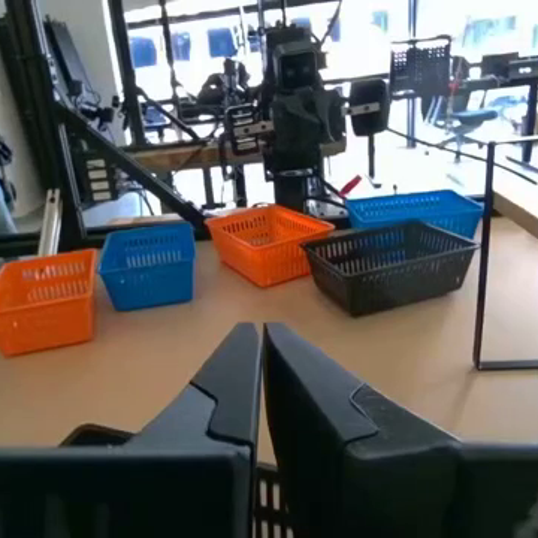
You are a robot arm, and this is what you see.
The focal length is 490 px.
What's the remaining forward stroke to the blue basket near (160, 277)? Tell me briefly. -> 0.413 meters along the approach axis.
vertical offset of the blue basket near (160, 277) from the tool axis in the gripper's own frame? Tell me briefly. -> It's 0.143 meters down.
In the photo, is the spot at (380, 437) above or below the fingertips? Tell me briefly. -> The spot at (380, 437) appears below the fingertips in the photo.
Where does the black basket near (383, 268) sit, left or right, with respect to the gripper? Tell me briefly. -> The black basket near (383, 268)? right.
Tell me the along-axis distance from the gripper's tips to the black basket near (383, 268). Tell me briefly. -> The black basket near (383, 268) is 0.347 meters ahead.
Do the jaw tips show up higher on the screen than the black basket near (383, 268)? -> No.
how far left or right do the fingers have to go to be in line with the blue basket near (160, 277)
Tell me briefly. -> Around 0.081 meters to the left.
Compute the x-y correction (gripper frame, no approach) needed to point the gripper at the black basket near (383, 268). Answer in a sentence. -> The gripper should go 0.142 meters to the right and 0.107 meters down.
